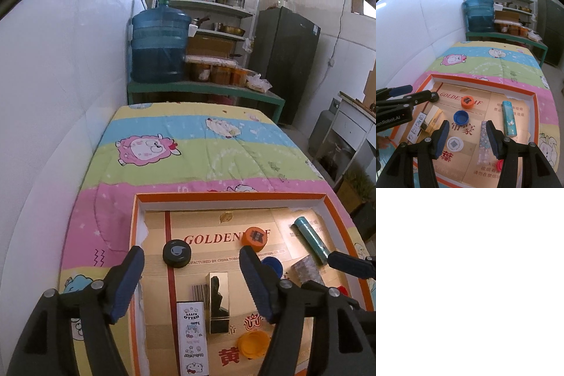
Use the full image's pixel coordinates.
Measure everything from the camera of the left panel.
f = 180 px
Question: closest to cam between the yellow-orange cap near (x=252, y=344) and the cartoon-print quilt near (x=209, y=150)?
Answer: The yellow-orange cap.

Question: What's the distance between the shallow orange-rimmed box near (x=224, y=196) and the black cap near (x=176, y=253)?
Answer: 0.091 m.

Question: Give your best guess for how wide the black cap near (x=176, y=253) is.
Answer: 0.030 m.

